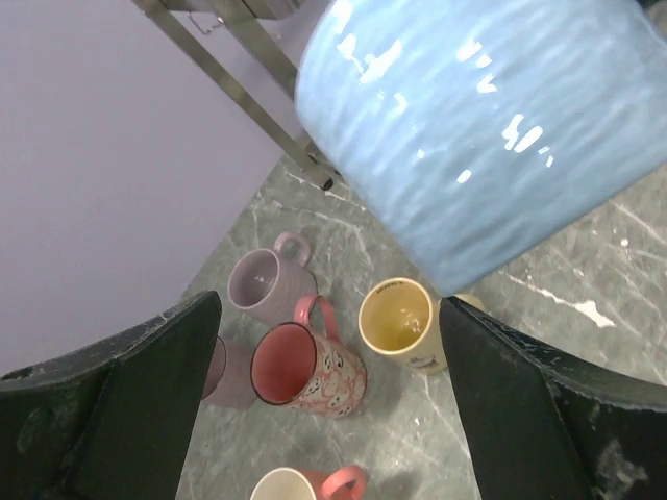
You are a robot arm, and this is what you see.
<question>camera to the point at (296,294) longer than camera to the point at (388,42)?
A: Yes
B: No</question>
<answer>A</answer>
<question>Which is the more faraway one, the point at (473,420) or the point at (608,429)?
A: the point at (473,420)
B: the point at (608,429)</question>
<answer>A</answer>
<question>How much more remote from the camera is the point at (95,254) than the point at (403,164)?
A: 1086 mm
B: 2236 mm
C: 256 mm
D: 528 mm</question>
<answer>D</answer>
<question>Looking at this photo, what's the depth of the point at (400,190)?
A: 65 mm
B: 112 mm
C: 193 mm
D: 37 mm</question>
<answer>B</answer>
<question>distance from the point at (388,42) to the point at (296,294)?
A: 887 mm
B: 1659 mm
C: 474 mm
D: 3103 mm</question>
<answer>C</answer>
